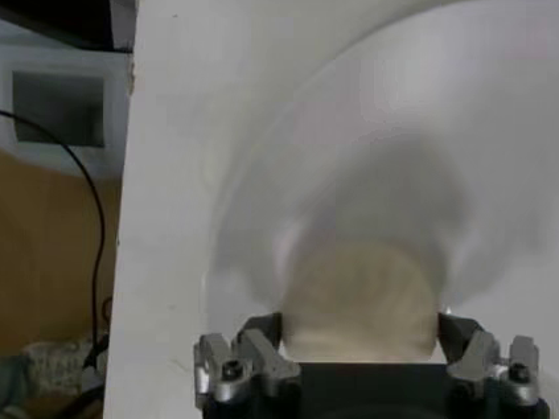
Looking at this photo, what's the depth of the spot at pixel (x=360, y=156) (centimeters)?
22.2 centimeters
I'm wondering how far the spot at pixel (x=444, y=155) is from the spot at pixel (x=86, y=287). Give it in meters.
0.998 meters
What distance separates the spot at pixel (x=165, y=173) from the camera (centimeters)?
25.6 centimeters
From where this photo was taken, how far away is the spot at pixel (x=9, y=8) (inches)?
26.1 inches
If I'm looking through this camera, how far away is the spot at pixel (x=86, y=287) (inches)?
41.1 inches
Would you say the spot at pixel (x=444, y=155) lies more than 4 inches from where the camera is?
Yes
